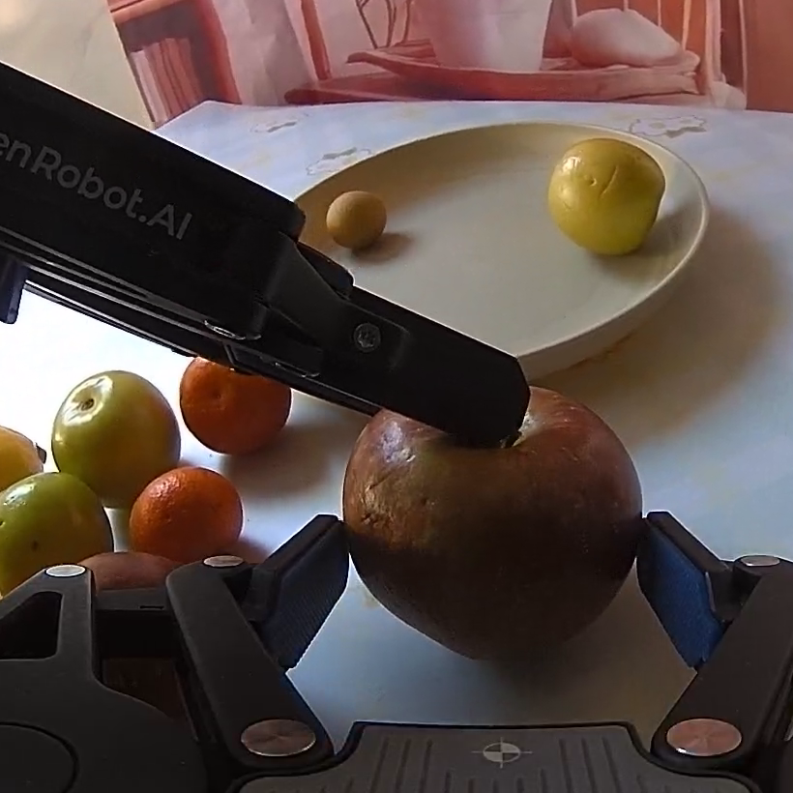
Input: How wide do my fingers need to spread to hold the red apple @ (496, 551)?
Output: 54 mm
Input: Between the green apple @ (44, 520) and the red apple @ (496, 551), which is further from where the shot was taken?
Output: the green apple
